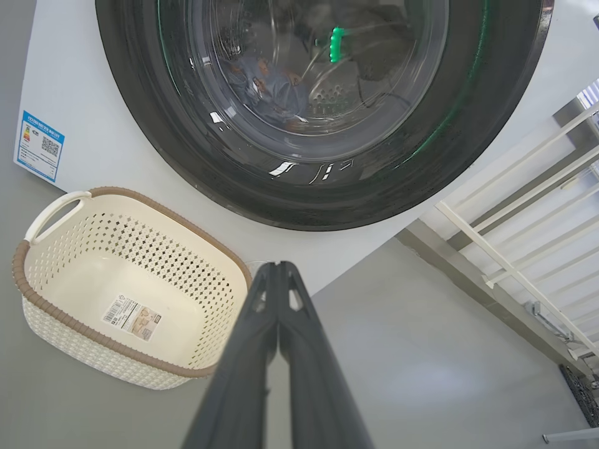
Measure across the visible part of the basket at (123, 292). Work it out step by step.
True size ≈ 23.2 cm
Opposite edges: (87, 364), (166, 208)
Size in pixels = √((166 - 87)² + (364 - 208)²) = 175 px
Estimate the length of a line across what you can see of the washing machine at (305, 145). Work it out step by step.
True size ≈ 72.9 cm
Opposite edges: (13, 145), (511, 145)
Size in pixels = 511 - 13 = 498 px
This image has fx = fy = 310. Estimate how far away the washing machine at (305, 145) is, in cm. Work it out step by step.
Depth = focal length · true size / size in pixels = 310 · 72.9 / 498 = 45.4 cm
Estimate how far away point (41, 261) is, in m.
0.38
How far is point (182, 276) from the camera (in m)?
0.53
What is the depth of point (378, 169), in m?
0.39
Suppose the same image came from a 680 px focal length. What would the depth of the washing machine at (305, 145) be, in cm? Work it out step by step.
Depth = focal length · true size / size in pixels = 680 · 72.9 / 498 = 99.5 cm
